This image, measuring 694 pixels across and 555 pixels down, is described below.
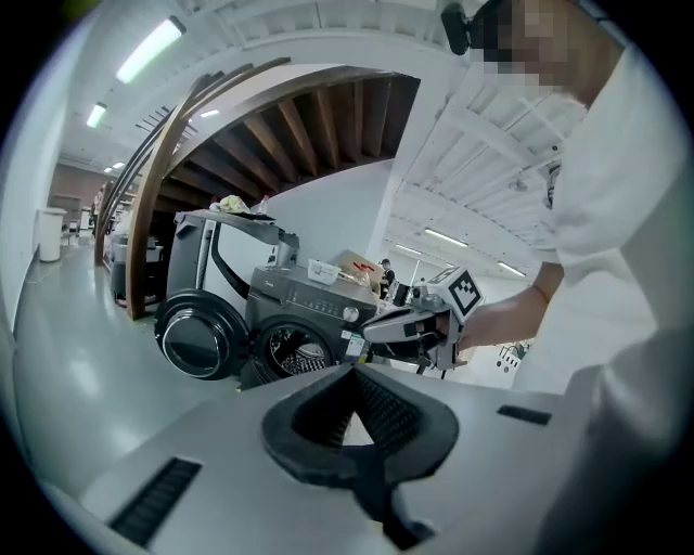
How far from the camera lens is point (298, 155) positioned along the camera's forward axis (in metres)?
1.47

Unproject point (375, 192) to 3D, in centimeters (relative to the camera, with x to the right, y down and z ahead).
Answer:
(35.1, -115.6, 199.6)

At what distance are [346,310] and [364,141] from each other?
1971 mm

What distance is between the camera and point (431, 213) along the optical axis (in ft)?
10.08

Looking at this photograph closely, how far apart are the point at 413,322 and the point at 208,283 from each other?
1.09 m

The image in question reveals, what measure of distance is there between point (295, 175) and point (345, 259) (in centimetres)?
126.8

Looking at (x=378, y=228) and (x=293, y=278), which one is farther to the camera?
(x=378, y=228)

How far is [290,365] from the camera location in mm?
978

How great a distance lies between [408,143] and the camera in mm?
1338

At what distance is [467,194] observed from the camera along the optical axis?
208.2 centimetres

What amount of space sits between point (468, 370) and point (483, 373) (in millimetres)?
274

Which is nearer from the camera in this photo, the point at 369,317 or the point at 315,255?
the point at 369,317

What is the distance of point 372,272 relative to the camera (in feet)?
5.26

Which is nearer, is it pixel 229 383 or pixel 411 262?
pixel 229 383

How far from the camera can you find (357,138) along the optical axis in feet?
4.57

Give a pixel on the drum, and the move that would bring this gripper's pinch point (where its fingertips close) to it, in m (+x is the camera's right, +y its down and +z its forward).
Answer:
[299, 355], offset (-0.378, 0.514, 1.030)

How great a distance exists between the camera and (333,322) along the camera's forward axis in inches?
26.90

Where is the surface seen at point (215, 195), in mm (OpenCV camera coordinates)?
(-1557, -982, 1466)
